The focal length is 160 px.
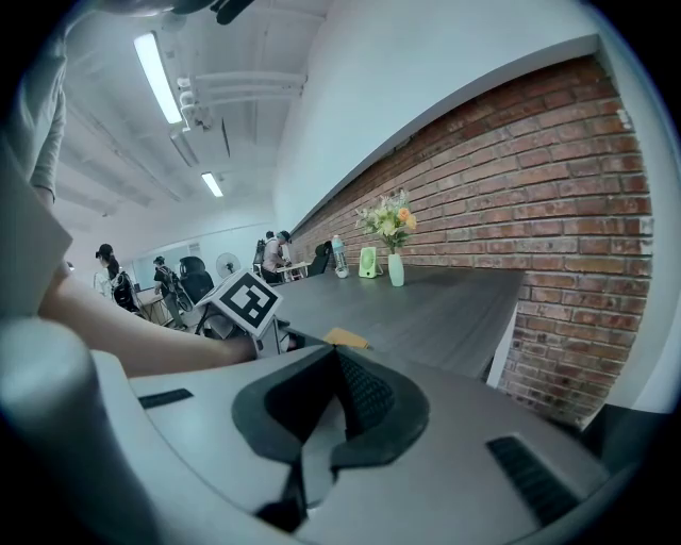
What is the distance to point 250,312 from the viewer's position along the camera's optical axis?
163 mm

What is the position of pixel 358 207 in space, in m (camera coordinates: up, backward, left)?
(0.504, -1.264, -0.141)

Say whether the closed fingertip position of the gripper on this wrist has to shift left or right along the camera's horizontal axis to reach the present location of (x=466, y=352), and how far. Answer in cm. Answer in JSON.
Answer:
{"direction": "right", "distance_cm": 21.2}

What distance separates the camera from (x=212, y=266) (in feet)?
13.544

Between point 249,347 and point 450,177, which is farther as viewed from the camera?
point 450,177

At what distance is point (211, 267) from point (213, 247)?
2.031 feet

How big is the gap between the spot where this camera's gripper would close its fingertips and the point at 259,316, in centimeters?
10.5

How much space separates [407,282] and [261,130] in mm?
3298

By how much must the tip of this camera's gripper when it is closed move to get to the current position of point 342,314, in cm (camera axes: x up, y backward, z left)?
(-8.6, -36.8, -1.1)

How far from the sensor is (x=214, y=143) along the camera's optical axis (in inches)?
71.54

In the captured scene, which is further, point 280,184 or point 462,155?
point 280,184

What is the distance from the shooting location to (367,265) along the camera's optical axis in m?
0.871

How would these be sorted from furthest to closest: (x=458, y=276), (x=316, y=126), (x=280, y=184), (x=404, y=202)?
1. (x=280, y=184)
2. (x=316, y=126)
3. (x=458, y=276)
4. (x=404, y=202)

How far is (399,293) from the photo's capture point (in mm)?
543

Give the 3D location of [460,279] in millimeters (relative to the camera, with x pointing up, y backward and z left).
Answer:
(-41, -516, -442)

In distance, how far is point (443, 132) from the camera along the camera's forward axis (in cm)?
52.1

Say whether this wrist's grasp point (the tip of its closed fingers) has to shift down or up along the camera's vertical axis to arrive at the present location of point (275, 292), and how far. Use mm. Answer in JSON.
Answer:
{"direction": "up", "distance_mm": 22}

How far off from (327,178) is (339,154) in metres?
0.286

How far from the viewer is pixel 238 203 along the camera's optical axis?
4.270 metres

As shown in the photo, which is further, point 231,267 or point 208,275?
point 231,267

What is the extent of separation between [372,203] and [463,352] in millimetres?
1076

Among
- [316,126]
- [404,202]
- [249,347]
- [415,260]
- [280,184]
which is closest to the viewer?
[249,347]

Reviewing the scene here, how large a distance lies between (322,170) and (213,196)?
4.701m

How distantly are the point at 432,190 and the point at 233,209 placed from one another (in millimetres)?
5340

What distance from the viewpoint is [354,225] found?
1380mm

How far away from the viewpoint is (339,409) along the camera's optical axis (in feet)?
0.567

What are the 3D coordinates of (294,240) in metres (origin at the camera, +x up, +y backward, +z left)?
(0.709, -3.881, 1.162)
